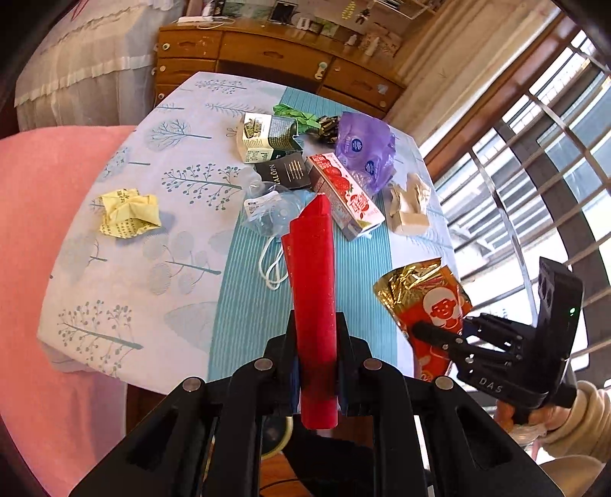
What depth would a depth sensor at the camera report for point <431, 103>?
That's 618 mm.

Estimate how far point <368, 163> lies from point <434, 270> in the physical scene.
Somewhere around 233 mm.

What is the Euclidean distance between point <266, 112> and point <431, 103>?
613 mm

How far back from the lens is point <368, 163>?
The depth is 366 mm.

